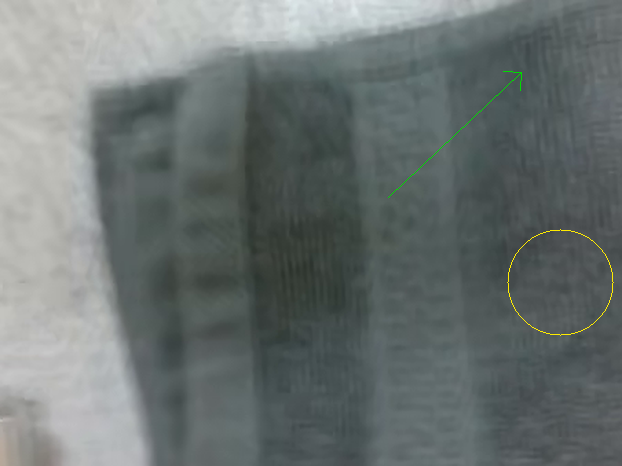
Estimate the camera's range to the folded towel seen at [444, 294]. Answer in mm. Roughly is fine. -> 127 mm
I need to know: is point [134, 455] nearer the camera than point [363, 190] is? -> Nope
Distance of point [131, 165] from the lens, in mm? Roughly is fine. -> 170 mm
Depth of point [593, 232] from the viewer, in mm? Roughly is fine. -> 122 mm
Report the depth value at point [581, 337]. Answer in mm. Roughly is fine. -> 127 mm
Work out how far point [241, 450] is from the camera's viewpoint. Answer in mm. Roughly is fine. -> 133 mm
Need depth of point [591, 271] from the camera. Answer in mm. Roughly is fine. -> 124 mm
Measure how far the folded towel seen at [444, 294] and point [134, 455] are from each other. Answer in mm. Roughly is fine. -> 109 mm
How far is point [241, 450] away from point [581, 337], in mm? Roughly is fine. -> 56 mm
